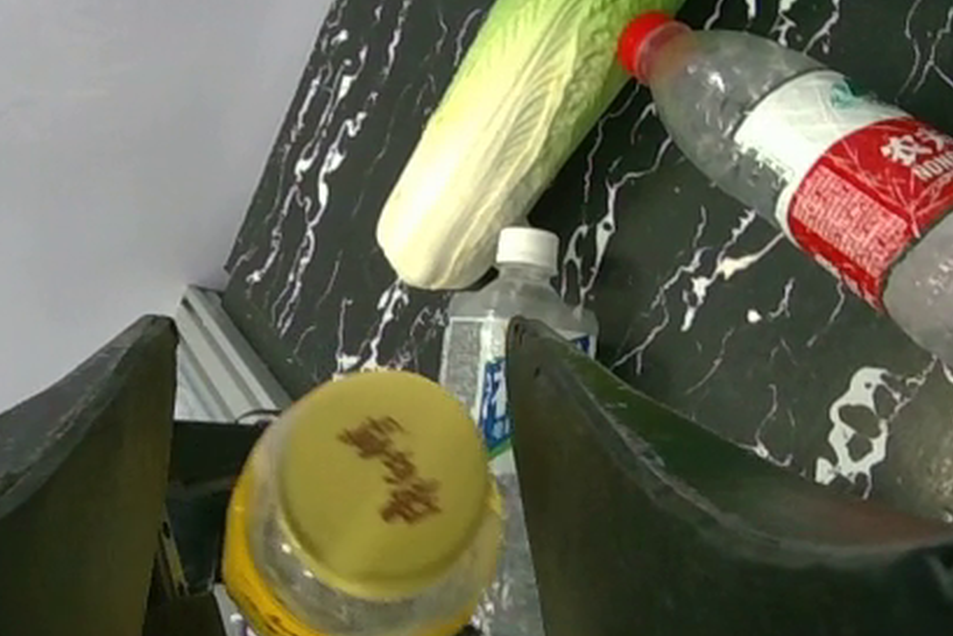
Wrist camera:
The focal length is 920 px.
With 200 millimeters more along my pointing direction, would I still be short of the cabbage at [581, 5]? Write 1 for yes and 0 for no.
1

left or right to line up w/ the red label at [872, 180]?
Right.

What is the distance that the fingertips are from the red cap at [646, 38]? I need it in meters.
~0.322 meters.

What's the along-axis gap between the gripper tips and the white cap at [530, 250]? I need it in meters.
~0.202 meters.

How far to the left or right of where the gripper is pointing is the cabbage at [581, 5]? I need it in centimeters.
Right by 11.0 centimeters.

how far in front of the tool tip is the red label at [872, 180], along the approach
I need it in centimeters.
~12.7 centimeters.

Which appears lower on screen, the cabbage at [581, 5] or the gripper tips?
The gripper tips.

